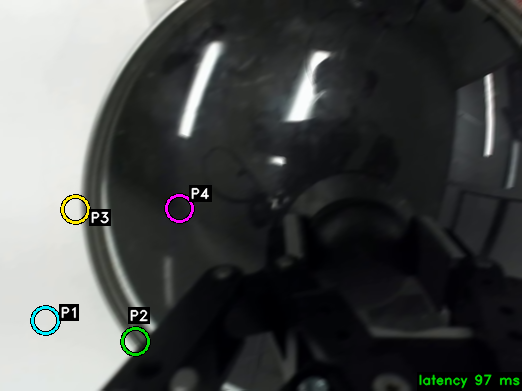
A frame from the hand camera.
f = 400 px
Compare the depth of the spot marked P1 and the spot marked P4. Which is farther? The more distant is the spot marked P1.
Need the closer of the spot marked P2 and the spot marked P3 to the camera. That's the spot marked P2.
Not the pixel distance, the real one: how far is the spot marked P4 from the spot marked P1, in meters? Close to 0.218 m.
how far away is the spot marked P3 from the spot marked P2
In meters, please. That's roughly 0.156 m.
